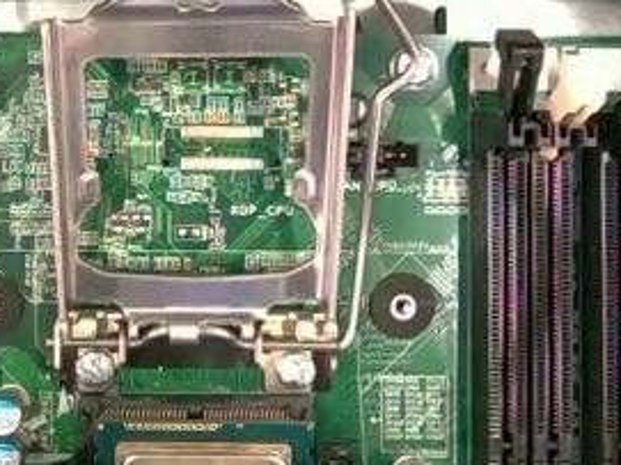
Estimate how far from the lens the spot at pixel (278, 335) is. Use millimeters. 165 mm
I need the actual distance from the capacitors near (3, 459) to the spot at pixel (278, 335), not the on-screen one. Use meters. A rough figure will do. 0.05 m
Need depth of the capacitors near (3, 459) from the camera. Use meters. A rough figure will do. 0.15 m
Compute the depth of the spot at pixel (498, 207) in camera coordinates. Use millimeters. 171 mm
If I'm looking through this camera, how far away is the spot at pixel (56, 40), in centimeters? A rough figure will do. 13 cm
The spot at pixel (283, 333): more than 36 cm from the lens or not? No
